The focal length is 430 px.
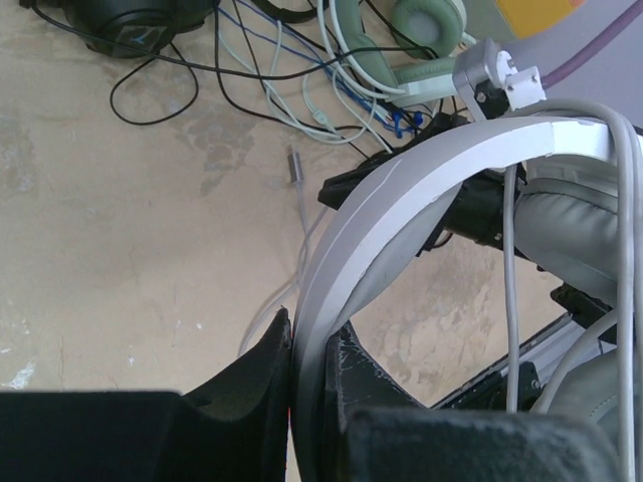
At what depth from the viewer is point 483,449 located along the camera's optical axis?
0.102 feet

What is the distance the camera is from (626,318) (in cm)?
12.1

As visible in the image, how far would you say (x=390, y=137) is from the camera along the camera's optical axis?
60.2 centimetres

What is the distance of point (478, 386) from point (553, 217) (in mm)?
562

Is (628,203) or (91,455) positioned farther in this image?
(628,203)

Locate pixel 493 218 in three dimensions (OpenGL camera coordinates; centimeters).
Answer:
(12.8, 1.7, -31.3)

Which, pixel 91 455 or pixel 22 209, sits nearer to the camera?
pixel 91 455

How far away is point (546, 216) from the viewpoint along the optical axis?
0.150m

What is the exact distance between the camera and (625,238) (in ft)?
0.395

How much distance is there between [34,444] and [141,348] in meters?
0.443

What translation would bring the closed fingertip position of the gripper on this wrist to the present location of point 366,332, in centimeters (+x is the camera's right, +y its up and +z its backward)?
(5.9, -9.3, -41.0)

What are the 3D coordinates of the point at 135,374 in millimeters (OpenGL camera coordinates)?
(-183, -131, -431)

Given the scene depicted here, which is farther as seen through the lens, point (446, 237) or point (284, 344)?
point (446, 237)

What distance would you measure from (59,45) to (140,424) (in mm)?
503

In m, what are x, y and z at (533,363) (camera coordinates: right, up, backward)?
(0.353, -0.202, -0.695)

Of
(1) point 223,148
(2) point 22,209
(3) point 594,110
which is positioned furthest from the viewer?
(1) point 223,148

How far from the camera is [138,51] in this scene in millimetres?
426

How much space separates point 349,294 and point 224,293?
39.0 cm

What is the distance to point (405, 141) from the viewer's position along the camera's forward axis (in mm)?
616

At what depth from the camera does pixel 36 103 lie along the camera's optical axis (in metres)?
0.414

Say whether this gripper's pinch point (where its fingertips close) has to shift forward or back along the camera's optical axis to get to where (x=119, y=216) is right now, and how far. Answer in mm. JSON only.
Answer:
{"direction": "forward", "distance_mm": 289}

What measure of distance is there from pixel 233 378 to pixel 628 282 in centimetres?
11.4

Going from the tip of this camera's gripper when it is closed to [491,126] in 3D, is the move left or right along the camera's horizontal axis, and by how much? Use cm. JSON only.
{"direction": "right", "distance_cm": 4.6}

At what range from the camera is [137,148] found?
45.1 cm

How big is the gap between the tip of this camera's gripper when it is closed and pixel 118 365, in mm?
353

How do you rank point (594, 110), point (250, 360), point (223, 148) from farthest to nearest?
point (223, 148)
point (594, 110)
point (250, 360)

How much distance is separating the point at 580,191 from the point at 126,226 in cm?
41.2
